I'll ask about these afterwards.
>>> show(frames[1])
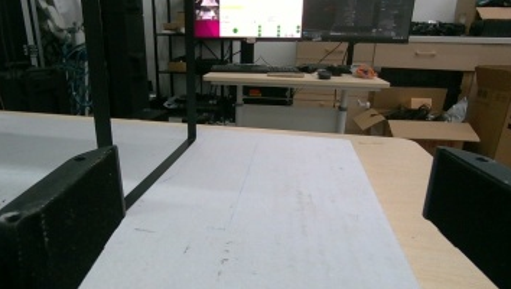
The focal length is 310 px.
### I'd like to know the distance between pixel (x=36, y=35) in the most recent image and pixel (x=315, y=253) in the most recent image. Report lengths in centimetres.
279

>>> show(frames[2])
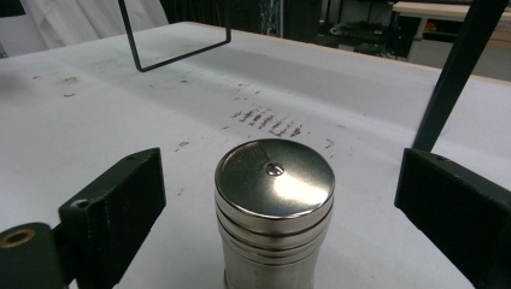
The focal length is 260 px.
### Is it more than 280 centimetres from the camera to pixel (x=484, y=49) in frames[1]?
no

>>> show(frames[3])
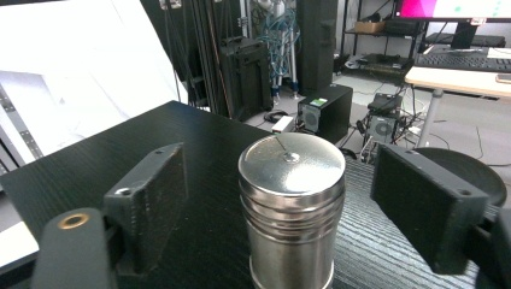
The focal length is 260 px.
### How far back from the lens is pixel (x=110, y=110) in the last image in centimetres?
166

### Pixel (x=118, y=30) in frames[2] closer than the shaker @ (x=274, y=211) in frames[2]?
no

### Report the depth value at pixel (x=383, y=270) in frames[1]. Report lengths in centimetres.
20

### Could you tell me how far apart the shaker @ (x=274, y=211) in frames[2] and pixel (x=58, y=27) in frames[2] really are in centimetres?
186

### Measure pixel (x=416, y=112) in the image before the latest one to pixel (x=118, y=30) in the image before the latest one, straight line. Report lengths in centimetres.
188

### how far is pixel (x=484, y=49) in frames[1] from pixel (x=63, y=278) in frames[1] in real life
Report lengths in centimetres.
275

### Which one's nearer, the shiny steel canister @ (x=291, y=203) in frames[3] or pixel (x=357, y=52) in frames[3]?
shiny steel canister @ (x=291, y=203) in frames[3]

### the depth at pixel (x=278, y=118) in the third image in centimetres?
217

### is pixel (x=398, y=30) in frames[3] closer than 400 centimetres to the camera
yes

